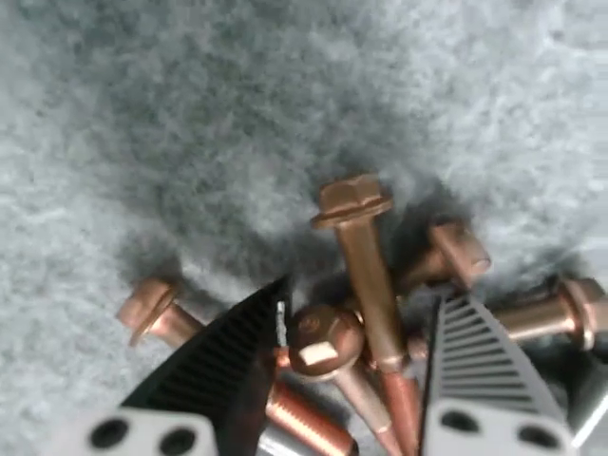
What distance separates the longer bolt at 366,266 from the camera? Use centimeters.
10.7 centimeters

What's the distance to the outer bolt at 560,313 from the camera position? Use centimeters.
11.1 centimeters

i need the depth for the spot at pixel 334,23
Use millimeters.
95 millimeters

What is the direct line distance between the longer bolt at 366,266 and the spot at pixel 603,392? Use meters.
0.078 meters

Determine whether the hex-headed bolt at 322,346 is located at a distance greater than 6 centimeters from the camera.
Yes

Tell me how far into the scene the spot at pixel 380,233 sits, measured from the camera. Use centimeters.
11.4 centimeters

